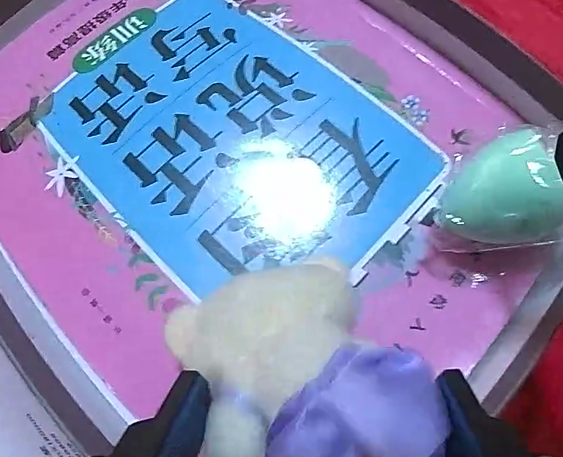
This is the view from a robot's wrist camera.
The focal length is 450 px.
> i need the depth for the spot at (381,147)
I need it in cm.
18.3 cm.
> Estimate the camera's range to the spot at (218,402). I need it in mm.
118 mm.
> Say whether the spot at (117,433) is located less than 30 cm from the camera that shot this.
Yes.
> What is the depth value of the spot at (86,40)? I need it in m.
0.209 m.
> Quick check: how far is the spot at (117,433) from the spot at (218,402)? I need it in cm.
5.4 cm.
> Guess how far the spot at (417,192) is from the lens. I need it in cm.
17.6 cm.
